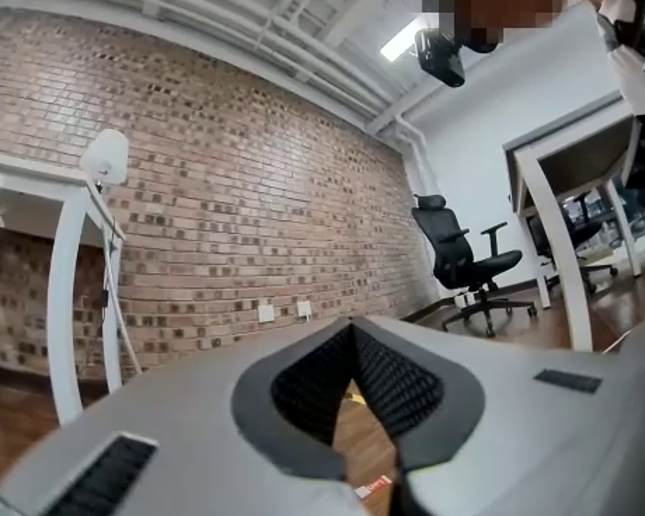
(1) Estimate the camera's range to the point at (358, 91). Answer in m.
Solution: Around 1.832 m.
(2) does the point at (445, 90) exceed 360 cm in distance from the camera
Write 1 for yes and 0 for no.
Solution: 0
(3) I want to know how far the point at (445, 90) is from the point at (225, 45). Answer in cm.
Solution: Around 237.2 cm.
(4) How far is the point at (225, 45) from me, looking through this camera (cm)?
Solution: Around 122.0 cm.
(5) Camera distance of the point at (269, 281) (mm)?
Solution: Around 1247 mm.
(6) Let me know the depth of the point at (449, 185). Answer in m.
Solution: Around 2.229 m.
